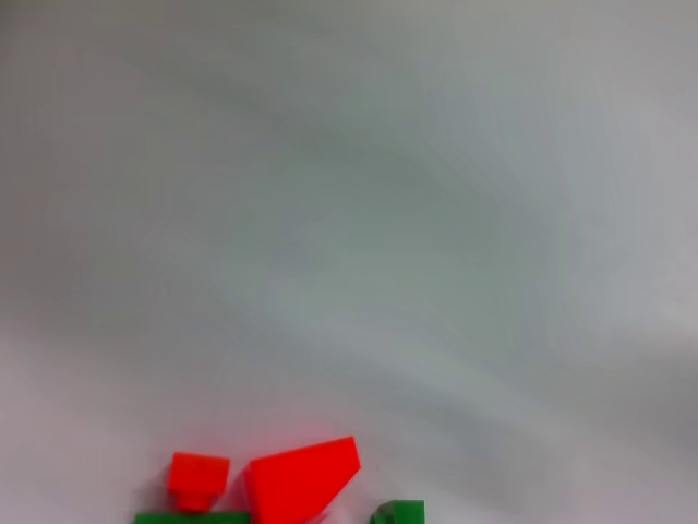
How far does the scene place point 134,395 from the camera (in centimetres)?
20.2

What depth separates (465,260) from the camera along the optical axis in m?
0.252

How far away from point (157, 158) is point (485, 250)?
126 millimetres

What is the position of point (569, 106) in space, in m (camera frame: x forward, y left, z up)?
(0.299, -0.102, 0.071)

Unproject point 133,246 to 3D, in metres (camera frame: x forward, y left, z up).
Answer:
(0.221, 0.069, 0.007)

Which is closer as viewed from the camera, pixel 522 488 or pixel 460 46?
pixel 522 488

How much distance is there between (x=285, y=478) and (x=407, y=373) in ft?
0.192

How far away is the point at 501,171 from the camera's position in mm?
274

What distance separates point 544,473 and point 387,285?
8.2 cm

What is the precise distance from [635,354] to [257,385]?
0.470ft

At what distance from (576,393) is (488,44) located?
16.0cm

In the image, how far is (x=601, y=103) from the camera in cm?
30.5

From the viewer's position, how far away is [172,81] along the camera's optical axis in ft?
0.826

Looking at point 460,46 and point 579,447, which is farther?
point 460,46

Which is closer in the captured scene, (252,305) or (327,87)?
(252,305)

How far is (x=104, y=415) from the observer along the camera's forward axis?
197 millimetres

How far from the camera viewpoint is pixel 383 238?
0.810ft

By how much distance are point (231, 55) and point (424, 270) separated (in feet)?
0.374

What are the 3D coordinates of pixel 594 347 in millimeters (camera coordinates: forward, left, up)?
(250, -94, -30)

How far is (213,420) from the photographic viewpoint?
20.5 centimetres

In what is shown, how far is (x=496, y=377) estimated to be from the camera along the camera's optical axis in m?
0.235
